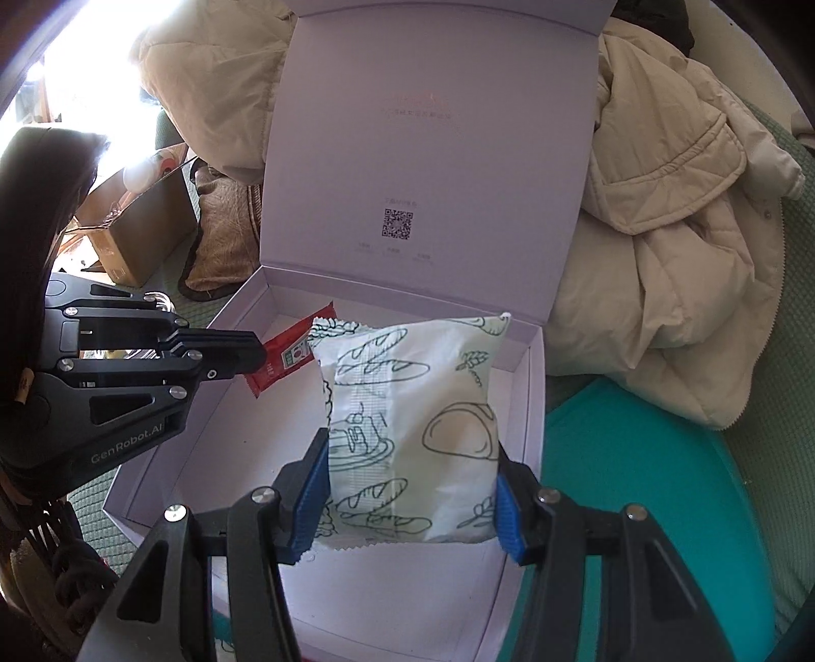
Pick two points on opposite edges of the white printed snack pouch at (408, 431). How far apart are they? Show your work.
Physical size ≈ 5.2 cm
Edges: (329, 433), (497, 429)
Size in the image = √((497 − 329)² + (433 − 429)²) = 168 px
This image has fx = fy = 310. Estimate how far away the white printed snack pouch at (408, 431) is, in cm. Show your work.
Distance = focal length × physical size ÷ size in the image = 310 × 5.2 ÷ 168 = 9.6 cm
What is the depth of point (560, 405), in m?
0.223
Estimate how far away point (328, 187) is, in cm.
18.9
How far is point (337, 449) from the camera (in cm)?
9.1
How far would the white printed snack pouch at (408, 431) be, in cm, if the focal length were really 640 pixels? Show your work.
Distance = focal length × physical size ÷ size in the image = 640 × 5.2 ÷ 168 = 19.8 cm
